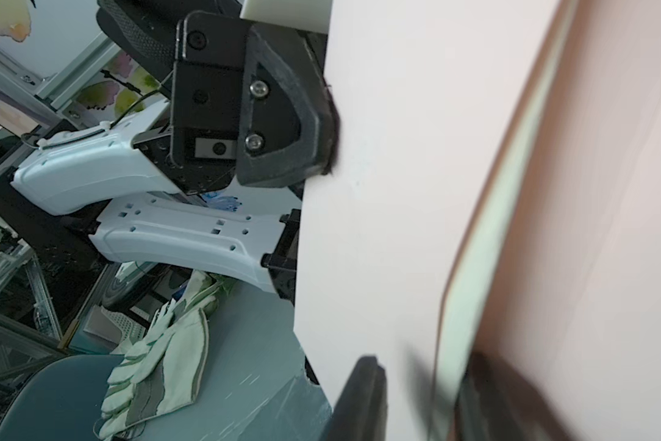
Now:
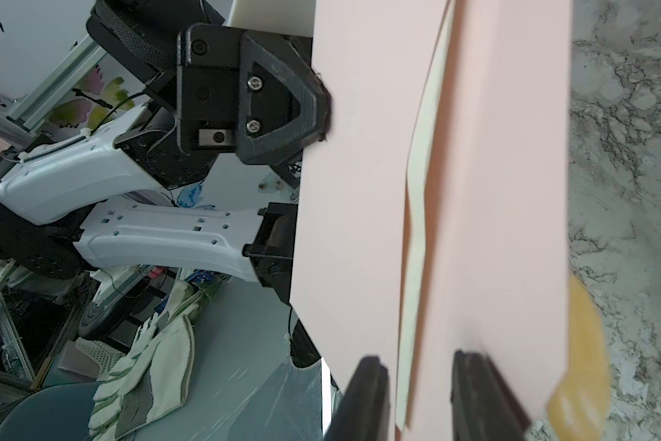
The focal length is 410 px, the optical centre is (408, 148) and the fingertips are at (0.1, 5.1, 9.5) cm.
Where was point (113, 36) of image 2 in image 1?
[116, 28]
